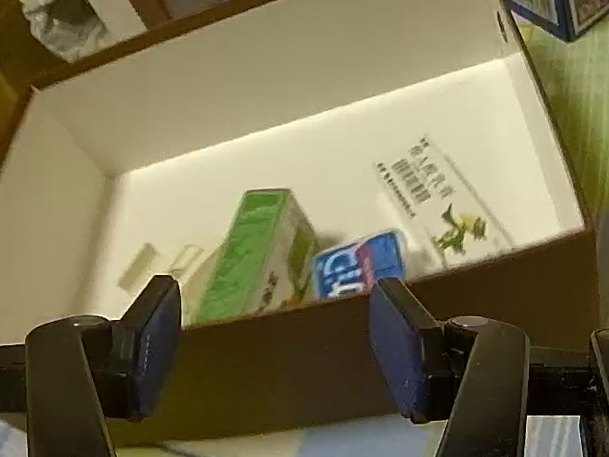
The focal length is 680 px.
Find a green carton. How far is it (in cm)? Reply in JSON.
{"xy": [253, 263], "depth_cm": 35.2}
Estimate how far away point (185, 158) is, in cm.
53.3
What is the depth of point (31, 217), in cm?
44.8
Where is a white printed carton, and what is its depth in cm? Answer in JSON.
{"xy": [442, 206], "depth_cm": 36.2}
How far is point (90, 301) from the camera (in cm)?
46.5
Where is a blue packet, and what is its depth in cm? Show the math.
Location: (358, 263)
Endpoints: (312, 282), (403, 252)
Size in the image = √((403 - 312)² + (282 - 252)²) = 96 px
Physical size ≈ 5.1 cm
Depth = focal length × physical size / size in the image = 680 × 5.1 / 96 = 36.1 cm
